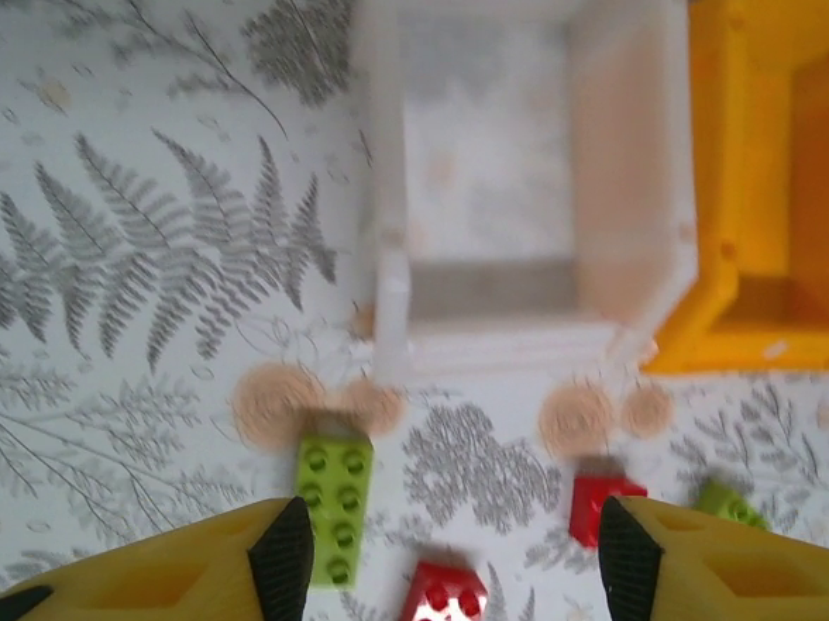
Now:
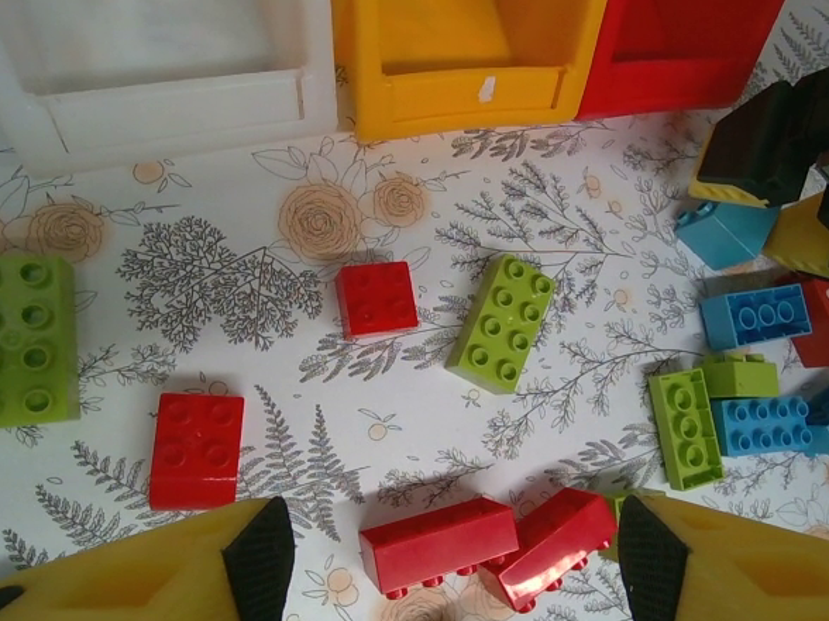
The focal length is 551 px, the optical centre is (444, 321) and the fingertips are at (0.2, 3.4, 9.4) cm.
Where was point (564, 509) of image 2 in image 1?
out of view
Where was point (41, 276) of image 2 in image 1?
[359, 469]
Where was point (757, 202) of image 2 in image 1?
out of view
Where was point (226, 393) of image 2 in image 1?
[463, 566]
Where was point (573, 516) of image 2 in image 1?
out of view
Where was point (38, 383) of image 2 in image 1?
[341, 558]
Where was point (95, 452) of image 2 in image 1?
[355, 599]
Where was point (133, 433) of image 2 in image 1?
[388, 589]
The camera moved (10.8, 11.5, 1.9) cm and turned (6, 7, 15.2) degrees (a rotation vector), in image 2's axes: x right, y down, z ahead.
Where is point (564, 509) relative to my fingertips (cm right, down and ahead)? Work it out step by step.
In image 1: out of view, so can't triangulate
Depth by eye ≈ 26.2 cm
Right of the camera = (x - centre x) * depth / focal length = (564 - 444) * 26.2 / 551 = 5.7 cm
Down from the camera = (y - centre y) * depth / focal length = (509 - 321) * 26.2 / 551 = 8.9 cm
From the fingertips = (right, down, depth) - fingertips = (5.7, 8.9, 26.2) - (0.2, 3.4, 9.4) = (5.5, 5.5, 16.8) cm
Is that point where the fingertips would close? no
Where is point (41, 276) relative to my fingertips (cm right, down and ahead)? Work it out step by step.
In image 1: (359, 469)
Lens distortion: small
With the camera's turn undone = (359, 469) rotated by (-6, -7, -15.2) degrees = (337, 564)
Disparity in x = 337 - 41 = 296 px
Pixels from centre = 337 - 444 = -107 px
Depth = (focal length * move right - pixels from centre * move ahead) / disparity = (551 * 10.8 - (-107) * 1.9) / 296 = (5950.8 - (-203.3)) / 296 = 6154.1 / 296 = 20.8 cm
Right of the camera ≈ -15.4 cm
Down from the camera ≈ -1.7 cm
From the fingertips = (right, down, depth) - fingertips = (-15.4, -1.7, 20.8) - (0.2, 3.4, 9.4) = (-15.6, -5.1, 11.4) cm
Is that point where the fingertips would close? no
